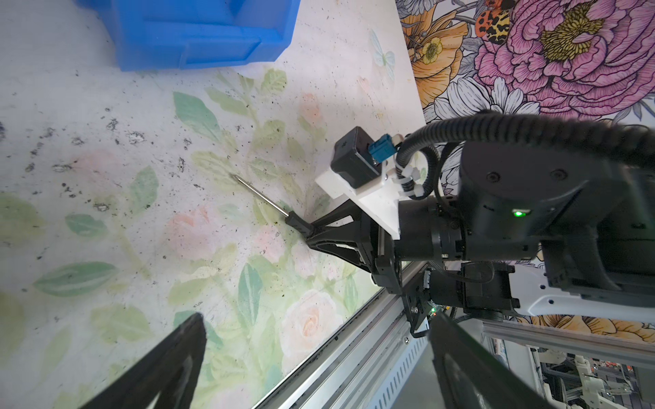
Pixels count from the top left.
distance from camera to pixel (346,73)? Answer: The depth is 0.411 m.
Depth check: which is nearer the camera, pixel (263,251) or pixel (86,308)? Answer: Pixel (86,308) is closest.
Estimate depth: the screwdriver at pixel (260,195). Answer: I'd estimate 0.251 m.
